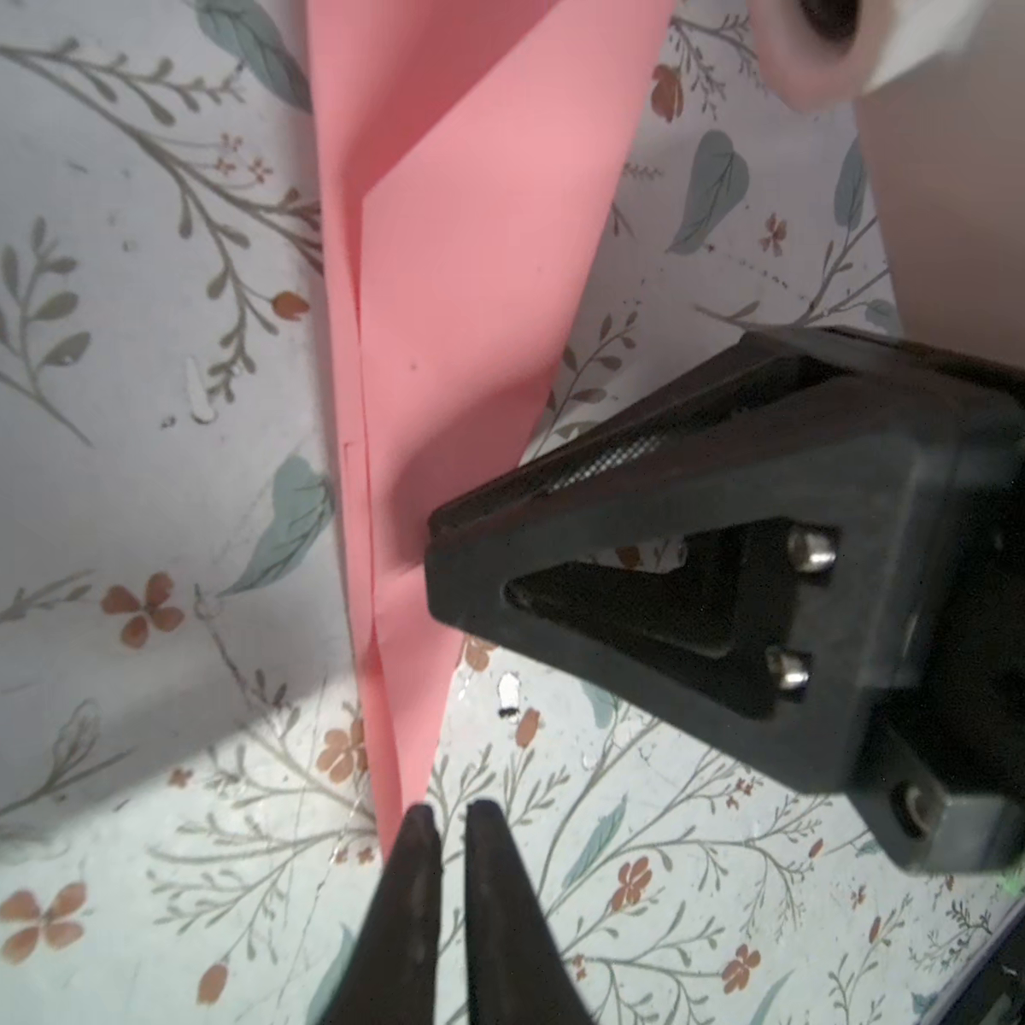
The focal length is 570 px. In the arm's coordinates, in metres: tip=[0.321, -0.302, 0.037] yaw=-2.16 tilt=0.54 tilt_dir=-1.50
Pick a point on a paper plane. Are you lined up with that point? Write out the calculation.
Paper plane: pixel (458, 266)
Going straight down, the gripper lands at: (383, 732)
Offset right in the image ≈ 0.018 m
Offset up in the image ≈ 0.092 m
Image right, in the arm's axes = (cos(yaw), sin(yaw)) = (cos(-2.16), sin(-2.16)) = (-0.556, -0.831)
Image up, in the arm's axes = (-sin(yaw), cos(yaw)) = (0.831, -0.556)
Move = offset right * image right + offset up * image up = 0.018 * (-0.556, -0.831) + 0.092 * (0.831, -0.556) = (0.066, -0.066) m
New position = tip + move = (0.321, -0.302) + (0.066, -0.066) = (0.387, -0.368) m
Distance to move = sqrt(0.066^2 + (-0.066)^2) = 0.093 m
Lined up (within 0.02 m)? 0.093 >= 0.02, so no
